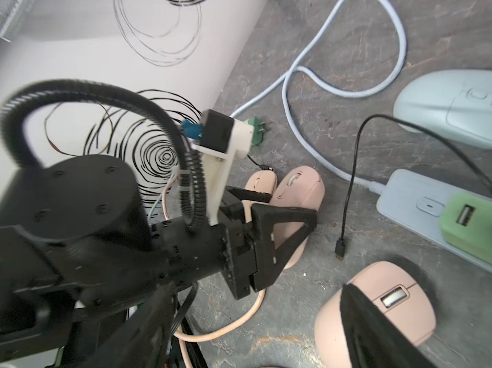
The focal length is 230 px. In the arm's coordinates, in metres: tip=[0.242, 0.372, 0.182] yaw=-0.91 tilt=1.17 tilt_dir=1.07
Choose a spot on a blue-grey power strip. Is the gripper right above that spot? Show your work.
Blue-grey power strip: pixel (412, 202)
Going straight down, the gripper lands at: (392, 306)
Gap right in the picture ≈ 0.043 m
Gap up in the picture ≈ 0.072 m
Picture right, in the arm's axes = (cos(yaw), sin(yaw)) = (cos(-0.91), sin(-0.91)) = (0.614, -0.790)
Picture up, in the arm's axes = (-sin(yaw), cos(yaw)) = (0.790, 0.614)
Move = gap right · picture right + gap up · picture up = 0.043 · (0.614, -0.790) + 0.072 · (0.790, 0.614) = (0.083, 0.010) m
New position = tip + move = (0.242, 0.372) + (0.083, 0.010) = (0.325, 0.382) m
Length of the move = √(0.083² + 0.010²) = 0.084 m
Lined up (within 0.02 m)? 0.084 ≥ 0.02, so no
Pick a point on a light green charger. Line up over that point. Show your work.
Light green charger: pixel (469, 218)
Going straight down, the gripper lands at: (392, 306)
Gap right in the picture ≈ 0.074 m
Gap up in the picture ≈ 0.040 m
Picture right, in the arm's axes = (cos(yaw), sin(yaw)) = (cos(-0.91), sin(-0.91)) = (0.614, -0.790)
Picture up, in the arm's axes = (-sin(yaw), cos(yaw)) = (0.790, 0.614)
Move = gap right · picture right + gap up · picture up = 0.074 · (0.614, -0.790) + 0.040 · (0.790, 0.614) = (0.077, -0.034) m
New position = tip + move = (0.242, 0.372) + (0.077, -0.034) = (0.319, 0.338) m
Length of the move = √(0.077² + (-0.034)²) = 0.084 m
Lined up already (within 0.02 m)? 0.084 ≥ 0.02, so no
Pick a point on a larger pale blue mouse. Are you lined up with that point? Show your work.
Larger pale blue mouse: pixel (485, 109)
Going straight down, the gripper lands at: (392, 306)
Gap right in the picture ≈ 0.112 m
Gap up in the picture ≈ 0.127 m
Picture right, in the arm's axes = (cos(yaw), sin(yaw)) = (cos(-0.91), sin(-0.91)) = (0.614, -0.790)
Picture up, in the arm's axes = (-sin(yaw), cos(yaw)) = (0.790, 0.614)
Move = gap right · picture right + gap up · picture up = 0.112 · (0.614, -0.790) + 0.127 · (0.790, 0.614) = (0.169, -0.011) m
New position = tip + move = (0.242, 0.372) + (0.169, -0.011) = (0.411, 0.361) m
Length of the move = √(0.169² + (-0.011)²) = 0.169 m
Lined up (within 0.02 m)? 0.169 ≥ 0.02, so no
